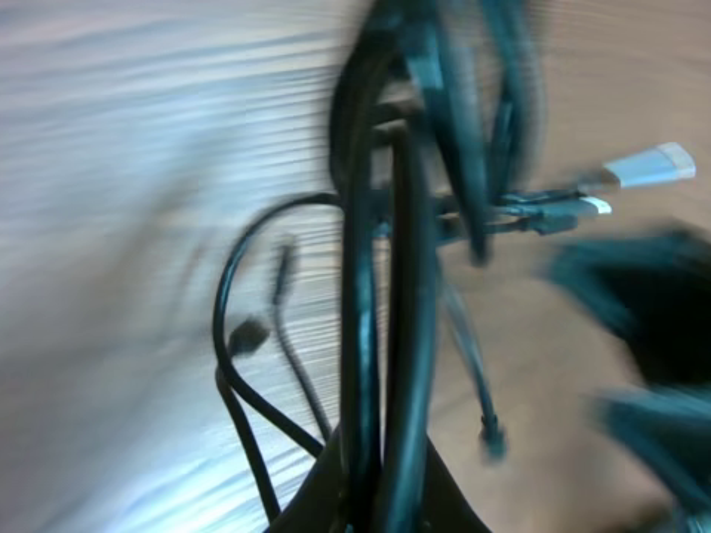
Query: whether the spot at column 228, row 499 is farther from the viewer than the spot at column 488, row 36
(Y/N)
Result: N
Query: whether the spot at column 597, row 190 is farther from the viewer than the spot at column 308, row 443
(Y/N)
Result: Y
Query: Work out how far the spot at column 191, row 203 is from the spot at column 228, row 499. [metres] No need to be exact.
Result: 0.20
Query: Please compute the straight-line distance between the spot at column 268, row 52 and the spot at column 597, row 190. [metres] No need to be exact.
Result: 0.34
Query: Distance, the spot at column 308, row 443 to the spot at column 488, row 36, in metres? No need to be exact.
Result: 0.37
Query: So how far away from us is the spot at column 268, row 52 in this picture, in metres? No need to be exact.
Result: 0.34
